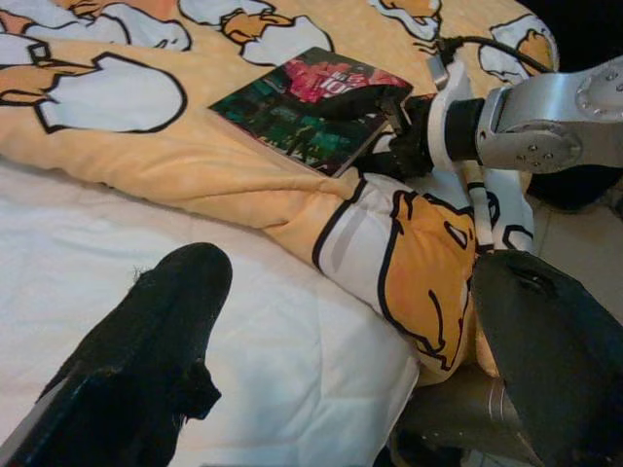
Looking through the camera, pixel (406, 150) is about thirty-three centimetres away.
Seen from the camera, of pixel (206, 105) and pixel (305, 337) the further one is pixel (206, 105).
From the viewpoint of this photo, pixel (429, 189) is thirty-seven centimetres away.
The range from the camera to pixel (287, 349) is twenty-nine centimetres.
